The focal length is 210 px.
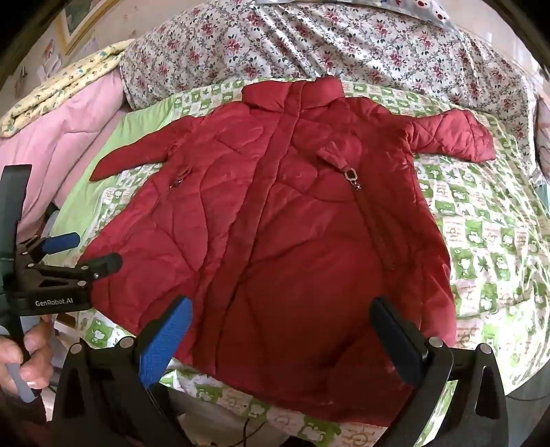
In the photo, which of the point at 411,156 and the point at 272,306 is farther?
the point at 411,156

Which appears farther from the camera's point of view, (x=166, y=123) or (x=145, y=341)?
(x=166, y=123)

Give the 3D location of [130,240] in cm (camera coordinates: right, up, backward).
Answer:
(-23.4, -0.8, -27.3)

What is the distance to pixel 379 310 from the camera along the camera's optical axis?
0.091 m

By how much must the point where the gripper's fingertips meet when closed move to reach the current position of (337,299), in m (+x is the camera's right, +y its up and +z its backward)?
(0.046, -0.015, -0.030)

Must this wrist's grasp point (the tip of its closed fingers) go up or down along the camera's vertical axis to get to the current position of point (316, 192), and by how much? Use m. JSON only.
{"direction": "up", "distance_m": 0.093}

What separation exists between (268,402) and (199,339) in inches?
3.84

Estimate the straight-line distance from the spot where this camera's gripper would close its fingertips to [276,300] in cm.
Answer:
5.8

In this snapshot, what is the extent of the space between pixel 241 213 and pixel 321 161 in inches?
5.69

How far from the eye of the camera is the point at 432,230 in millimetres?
152

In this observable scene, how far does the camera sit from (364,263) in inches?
7.11

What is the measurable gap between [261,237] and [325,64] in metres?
0.567

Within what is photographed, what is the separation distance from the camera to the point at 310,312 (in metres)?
0.161

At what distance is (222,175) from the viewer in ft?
1.071

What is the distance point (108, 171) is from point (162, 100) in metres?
0.368

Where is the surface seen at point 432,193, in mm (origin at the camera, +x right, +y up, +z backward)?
(243, 66, -264)

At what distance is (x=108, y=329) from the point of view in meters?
0.210

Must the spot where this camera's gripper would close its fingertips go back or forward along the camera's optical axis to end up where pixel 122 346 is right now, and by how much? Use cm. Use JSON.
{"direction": "back", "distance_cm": 7.1}

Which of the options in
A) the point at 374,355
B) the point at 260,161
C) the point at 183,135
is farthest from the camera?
the point at 183,135

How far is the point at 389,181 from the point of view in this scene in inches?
8.98

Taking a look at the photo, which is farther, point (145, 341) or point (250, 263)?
point (250, 263)

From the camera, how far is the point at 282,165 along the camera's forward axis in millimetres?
319

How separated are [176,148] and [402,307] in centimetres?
49.6

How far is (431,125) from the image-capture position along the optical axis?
0.835 ft

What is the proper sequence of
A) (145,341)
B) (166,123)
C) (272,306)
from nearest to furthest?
(145,341), (272,306), (166,123)

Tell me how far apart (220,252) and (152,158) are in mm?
367

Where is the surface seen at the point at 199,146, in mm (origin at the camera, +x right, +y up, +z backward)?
(-162, 182, -382)
